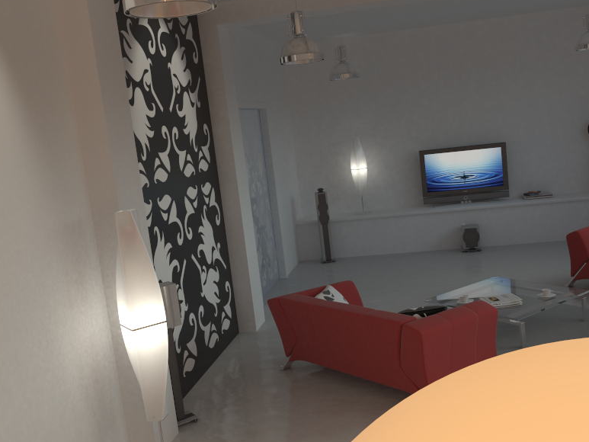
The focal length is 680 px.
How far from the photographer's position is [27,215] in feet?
12.6

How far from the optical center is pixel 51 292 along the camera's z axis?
13.2 feet

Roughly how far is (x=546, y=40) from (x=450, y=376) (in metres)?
10.3

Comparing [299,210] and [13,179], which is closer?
[13,179]

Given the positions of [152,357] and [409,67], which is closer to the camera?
[152,357]

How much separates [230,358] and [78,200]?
283 centimetres

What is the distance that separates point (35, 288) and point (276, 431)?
206 cm

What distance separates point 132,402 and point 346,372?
1712 millimetres

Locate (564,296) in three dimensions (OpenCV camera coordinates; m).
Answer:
(2.60, 0.72, 6.39)

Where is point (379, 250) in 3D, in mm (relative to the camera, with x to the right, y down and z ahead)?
(1372, 471, 10801)

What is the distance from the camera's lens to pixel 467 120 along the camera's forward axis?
10.8 meters

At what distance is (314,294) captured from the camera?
20.0ft

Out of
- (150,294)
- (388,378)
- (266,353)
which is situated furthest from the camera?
(266,353)

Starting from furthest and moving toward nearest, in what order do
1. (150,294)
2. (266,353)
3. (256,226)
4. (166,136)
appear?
1. (256,226)
2. (266,353)
3. (166,136)
4. (150,294)

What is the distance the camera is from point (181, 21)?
657 cm

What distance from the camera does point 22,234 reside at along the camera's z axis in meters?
3.78

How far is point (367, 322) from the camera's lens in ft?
16.4

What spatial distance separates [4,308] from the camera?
3.58 meters

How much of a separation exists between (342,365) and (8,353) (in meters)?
2.71

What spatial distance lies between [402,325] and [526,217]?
20.5 ft

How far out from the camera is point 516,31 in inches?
412

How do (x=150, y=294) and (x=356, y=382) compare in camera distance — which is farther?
(x=356, y=382)

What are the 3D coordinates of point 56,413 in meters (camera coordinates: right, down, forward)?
(-1.37, 1.11, 3.95)
